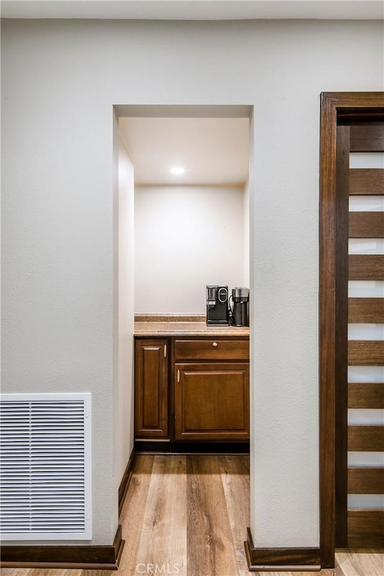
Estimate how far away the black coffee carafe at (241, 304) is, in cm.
359.8
